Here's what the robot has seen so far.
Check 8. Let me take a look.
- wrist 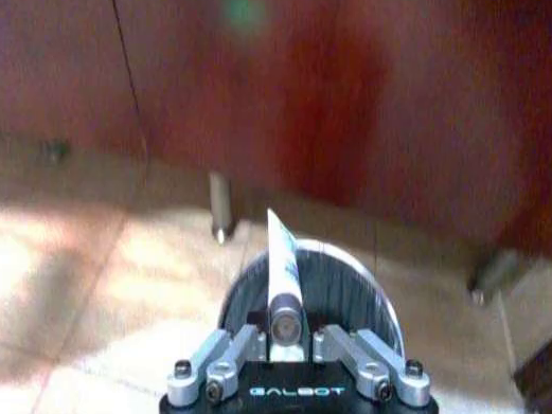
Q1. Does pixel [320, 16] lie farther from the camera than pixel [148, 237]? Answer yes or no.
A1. No

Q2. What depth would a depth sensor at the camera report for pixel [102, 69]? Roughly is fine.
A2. Roughly 0.58 m

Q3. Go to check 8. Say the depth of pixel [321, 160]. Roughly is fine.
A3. Roughly 0.60 m

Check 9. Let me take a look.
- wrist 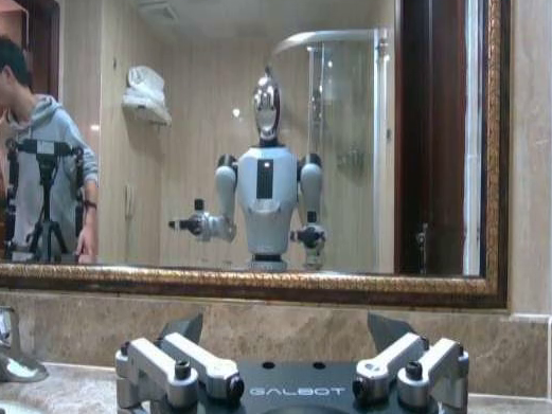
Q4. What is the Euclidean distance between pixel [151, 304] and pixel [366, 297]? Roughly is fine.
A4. Roughly 0.45 m

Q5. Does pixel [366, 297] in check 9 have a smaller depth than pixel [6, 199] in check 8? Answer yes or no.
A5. Yes

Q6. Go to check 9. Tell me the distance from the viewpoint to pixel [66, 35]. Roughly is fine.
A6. Roughly 1.49 m

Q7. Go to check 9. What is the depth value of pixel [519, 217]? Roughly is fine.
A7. Roughly 0.68 m

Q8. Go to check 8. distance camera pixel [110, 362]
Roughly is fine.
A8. Roughly 0.66 m

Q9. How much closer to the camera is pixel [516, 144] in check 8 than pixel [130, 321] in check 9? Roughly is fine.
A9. 0.24 m

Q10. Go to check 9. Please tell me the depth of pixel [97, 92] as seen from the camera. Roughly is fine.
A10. Roughly 1.48 m

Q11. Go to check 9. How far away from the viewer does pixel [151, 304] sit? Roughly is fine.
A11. Roughly 0.74 m

